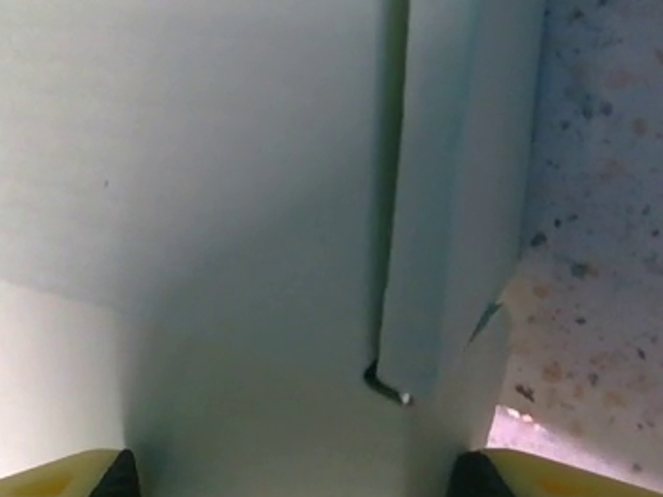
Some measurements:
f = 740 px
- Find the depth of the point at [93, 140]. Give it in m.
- 0.080 meters
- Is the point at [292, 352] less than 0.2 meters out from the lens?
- yep
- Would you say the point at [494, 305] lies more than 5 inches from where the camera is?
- nope
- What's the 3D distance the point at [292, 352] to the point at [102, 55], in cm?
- 3.7 centimeters
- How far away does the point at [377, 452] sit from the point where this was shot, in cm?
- 7.7 centimeters
